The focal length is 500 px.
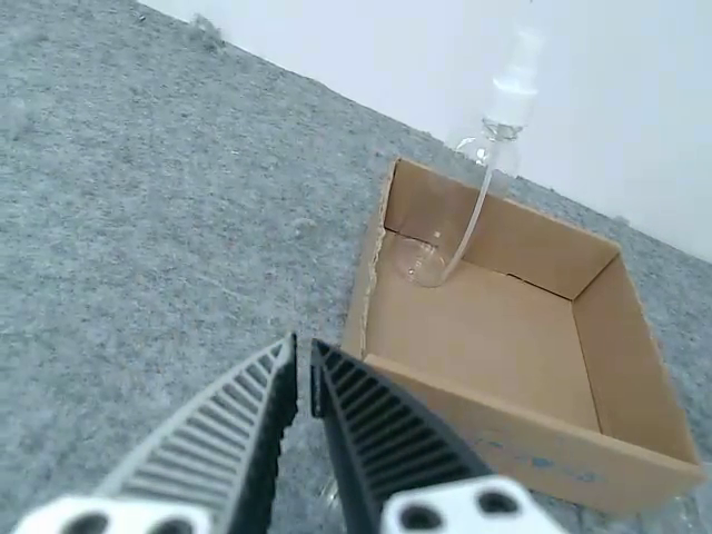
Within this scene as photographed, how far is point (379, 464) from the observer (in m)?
0.09

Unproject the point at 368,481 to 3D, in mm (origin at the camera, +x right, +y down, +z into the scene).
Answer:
(4, 37, 88)

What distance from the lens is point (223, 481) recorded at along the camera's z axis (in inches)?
3.32

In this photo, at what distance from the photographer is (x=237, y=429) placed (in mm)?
95

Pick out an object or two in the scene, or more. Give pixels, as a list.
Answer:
- box [623, 366]

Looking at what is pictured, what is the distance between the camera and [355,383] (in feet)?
0.39

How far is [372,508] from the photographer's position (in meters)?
0.08

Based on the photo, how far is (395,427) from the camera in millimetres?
97

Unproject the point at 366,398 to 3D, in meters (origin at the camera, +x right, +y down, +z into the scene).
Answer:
(0.005, 0.028, 0.109)

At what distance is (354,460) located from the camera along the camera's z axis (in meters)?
0.09

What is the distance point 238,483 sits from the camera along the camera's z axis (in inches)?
3.29
